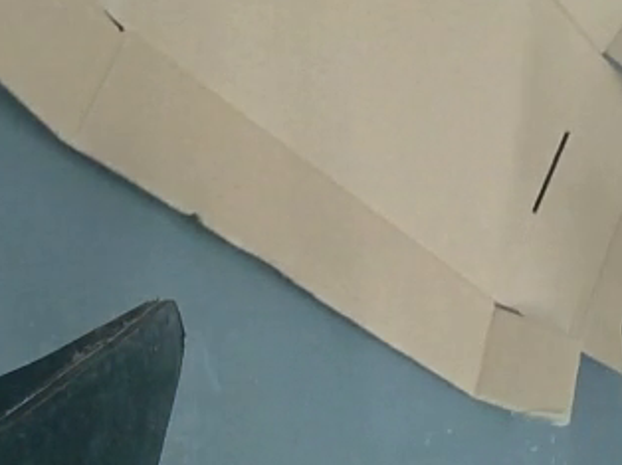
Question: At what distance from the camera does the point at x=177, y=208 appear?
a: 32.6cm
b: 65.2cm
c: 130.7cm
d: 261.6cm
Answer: a: 32.6cm

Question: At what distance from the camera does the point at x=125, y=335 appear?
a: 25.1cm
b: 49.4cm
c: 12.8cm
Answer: c: 12.8cm

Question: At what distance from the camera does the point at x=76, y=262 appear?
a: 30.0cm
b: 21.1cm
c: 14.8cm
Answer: a: 30.0cm

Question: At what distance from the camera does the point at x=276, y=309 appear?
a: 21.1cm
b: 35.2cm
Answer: b: 35.2cm

